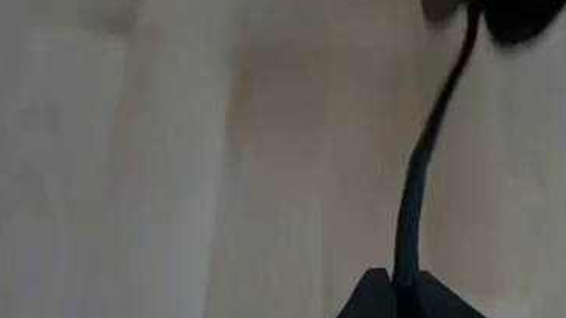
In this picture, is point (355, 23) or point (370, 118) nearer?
point (370, 118)

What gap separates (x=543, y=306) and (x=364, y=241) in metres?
0.078

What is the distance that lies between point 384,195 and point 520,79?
96mm

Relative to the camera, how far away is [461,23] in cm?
24.6

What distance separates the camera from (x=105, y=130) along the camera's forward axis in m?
0.207

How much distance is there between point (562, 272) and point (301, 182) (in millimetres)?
115

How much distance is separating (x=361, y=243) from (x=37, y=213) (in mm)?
118

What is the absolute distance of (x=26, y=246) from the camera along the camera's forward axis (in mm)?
186

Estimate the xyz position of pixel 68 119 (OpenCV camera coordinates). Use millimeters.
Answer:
(-81, -14, 208)

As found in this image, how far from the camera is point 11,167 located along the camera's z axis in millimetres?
198

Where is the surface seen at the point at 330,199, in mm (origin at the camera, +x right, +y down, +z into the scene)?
(20, 16, 201)

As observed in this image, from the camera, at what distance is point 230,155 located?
206 millimetres

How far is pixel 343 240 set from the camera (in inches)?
7.65

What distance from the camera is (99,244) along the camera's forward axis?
0.616 feet

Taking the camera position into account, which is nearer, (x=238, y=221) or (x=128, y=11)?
(x=238, y=221)

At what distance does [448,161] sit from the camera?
213 mm
